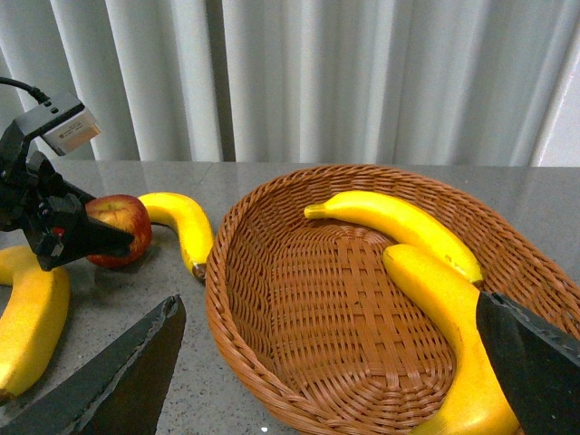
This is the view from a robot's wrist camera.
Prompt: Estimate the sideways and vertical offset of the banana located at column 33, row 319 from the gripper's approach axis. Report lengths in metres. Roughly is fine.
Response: Left 0.20 m, down 0.12 m

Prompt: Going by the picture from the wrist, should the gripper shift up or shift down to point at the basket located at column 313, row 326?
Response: Down

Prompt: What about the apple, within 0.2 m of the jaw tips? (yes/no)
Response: No

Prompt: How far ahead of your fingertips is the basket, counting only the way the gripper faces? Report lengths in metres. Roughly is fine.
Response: 0.13 m

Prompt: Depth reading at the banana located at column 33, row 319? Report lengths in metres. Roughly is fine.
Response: 0.26 m

